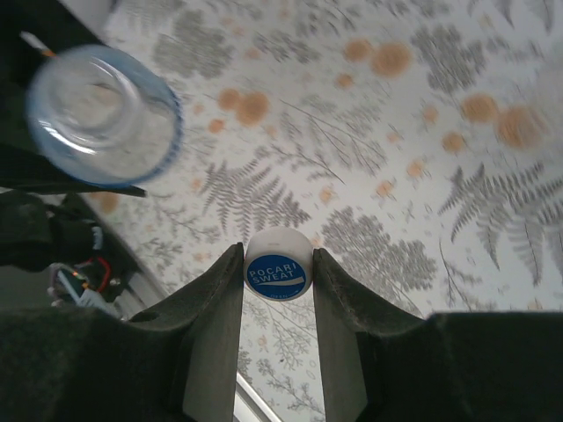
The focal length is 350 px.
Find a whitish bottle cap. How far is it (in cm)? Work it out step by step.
Pixel: (278, 259)
Edge pixels: (277, 300), (279, 227)
Apparent span = √((279 - 277)² + (300 - 227)²) = 73 px
Physical span ≈ 3.1 cm
Distance from the camera = focal length × physical span / apparent span = 350 × 3.1 / 73 = 14.9 cm
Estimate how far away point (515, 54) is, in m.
0.32
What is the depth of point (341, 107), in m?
0.39
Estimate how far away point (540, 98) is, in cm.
30.9
